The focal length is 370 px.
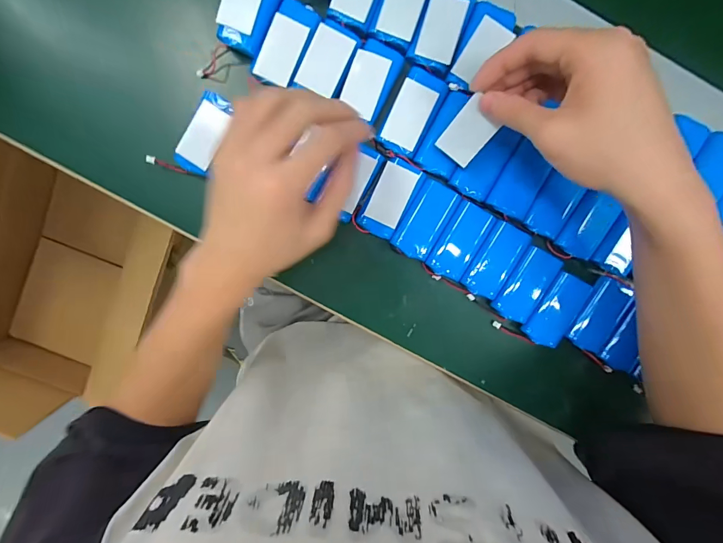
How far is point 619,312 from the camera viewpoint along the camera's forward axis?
33.4 centimetres

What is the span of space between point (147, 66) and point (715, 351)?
0.936m

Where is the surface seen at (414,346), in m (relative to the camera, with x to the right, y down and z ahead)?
(0.052, 0.073, 0.357)

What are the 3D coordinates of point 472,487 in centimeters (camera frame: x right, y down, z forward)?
(6.8, 13.3, 22.6)

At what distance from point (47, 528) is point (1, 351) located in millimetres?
590

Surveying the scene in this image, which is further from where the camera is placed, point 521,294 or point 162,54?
point 162,54

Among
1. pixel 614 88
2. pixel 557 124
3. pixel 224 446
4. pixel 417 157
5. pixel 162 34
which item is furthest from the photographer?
pixel 162 34

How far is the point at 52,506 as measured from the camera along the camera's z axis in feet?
0.856

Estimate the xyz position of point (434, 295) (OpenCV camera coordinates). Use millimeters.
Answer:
(70, 23, 350)

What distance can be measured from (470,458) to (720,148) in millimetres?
334

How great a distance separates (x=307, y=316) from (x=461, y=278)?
23.7 centimetres

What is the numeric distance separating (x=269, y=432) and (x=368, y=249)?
0.585 feet

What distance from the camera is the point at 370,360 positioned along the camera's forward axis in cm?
37.3

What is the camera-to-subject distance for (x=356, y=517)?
20.4cm

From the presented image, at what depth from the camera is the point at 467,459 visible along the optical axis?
0.830 feet

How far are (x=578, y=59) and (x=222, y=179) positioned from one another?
226 mm

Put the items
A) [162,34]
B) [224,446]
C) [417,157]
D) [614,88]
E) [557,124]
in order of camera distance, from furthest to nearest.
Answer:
[162,34] > [417,157] > [224,446] > [557,124] > [614,88]

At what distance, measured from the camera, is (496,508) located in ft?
0.700

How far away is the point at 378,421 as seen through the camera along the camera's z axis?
0.285 m

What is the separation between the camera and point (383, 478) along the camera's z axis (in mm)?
231

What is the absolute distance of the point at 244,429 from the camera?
278mm

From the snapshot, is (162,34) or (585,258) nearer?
(585,258)

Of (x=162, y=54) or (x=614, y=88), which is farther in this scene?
(x=162, y=54)
